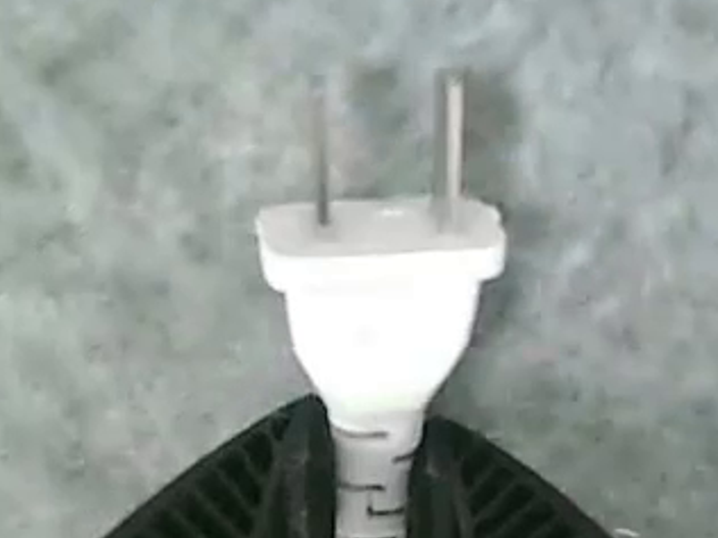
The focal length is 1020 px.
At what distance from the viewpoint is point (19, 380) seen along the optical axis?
0.409 feet

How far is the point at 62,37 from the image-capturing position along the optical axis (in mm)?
106

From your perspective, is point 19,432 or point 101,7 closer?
point 101,7

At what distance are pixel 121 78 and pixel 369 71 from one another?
0.025 meters

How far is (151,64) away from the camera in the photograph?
0.351ft

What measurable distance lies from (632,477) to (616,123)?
46 millimetres

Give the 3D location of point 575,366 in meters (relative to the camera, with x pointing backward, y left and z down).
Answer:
(-0.119, -0.026, 0.012)

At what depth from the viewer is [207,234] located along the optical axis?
0.115 m

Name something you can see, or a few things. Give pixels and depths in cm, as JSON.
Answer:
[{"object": "white two-prong plug", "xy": [373, 282], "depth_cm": 10.0}]

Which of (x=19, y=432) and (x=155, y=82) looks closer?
(x=155, y=82)

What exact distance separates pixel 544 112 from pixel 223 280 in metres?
0.040

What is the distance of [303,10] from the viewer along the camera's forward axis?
0.103 metres

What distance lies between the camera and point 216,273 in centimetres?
11.7

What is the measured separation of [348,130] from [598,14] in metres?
0.028

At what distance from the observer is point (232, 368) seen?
122mm

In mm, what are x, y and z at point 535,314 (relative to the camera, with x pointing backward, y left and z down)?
(-116, -20, 5)

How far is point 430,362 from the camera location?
107mm
